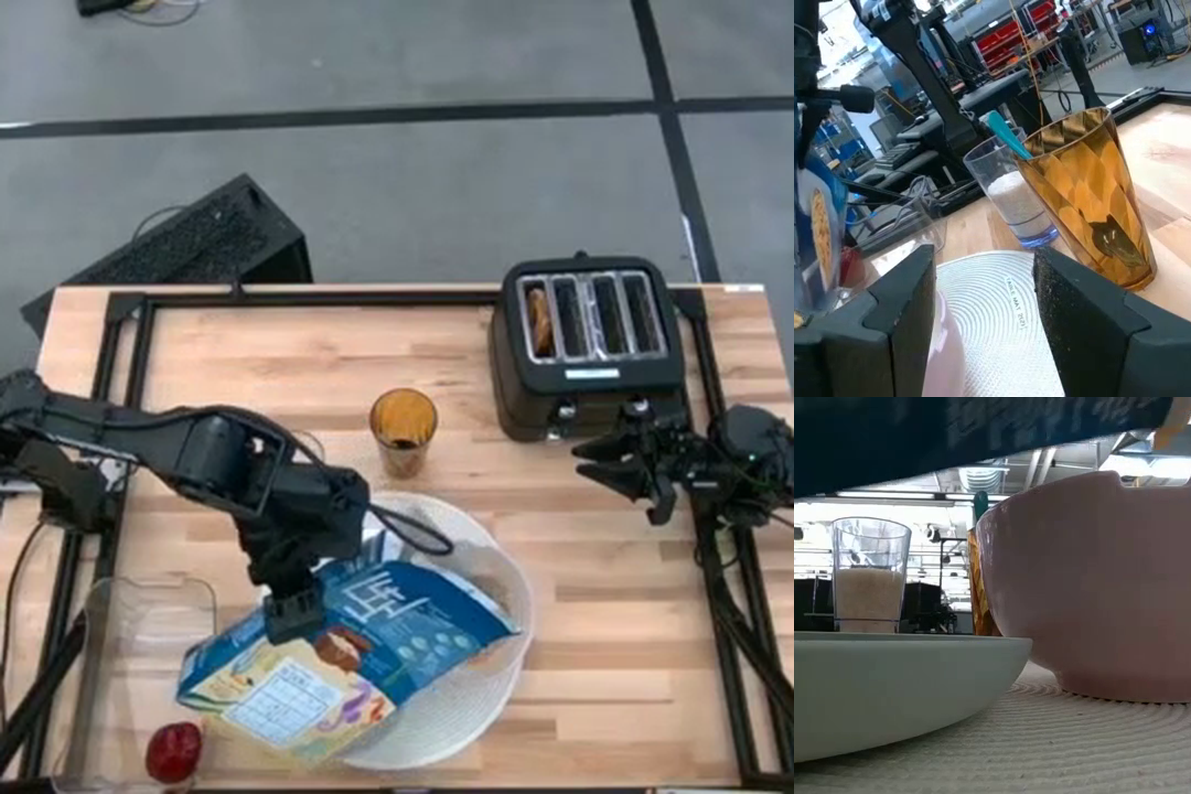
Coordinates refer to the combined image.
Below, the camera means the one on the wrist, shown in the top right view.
gripper has to go left to reach the amber faceted cup near (1097, 199)? no
How far away does the amber faceted cup near (1097, 199) sit from the point where this was shot? Answer in a sentence. The picture puts the amber faceted cup near (1097, 199) at a depth of 11.4 inches.
